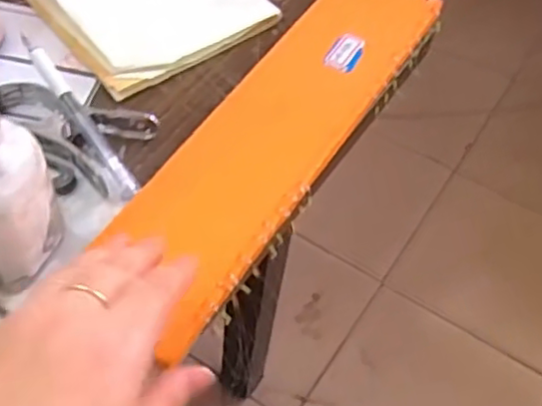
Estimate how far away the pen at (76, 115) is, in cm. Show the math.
Edges: (25, 36), (133, 196)
Real size across the view ≈ 12.5 cm
Apparent size = √((133 − 25)² + (196 − 36)²) = 193 px
Focal length ≈ 650 px
Depth = focal length × real size ÷ apparent size = 650 × 12.5 ÷ 193 = 42.1 cm
